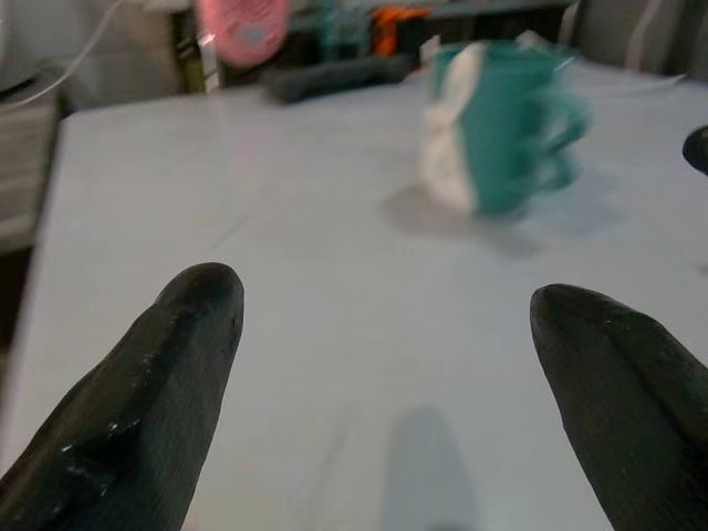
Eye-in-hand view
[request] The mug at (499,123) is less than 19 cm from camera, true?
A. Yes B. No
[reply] B.
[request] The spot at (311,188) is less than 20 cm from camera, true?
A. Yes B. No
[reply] B.
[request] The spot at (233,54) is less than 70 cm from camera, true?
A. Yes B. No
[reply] A.
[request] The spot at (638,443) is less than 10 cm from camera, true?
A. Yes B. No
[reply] A.
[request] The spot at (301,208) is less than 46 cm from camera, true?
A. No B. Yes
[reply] B.
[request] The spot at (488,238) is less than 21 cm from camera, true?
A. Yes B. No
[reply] B.
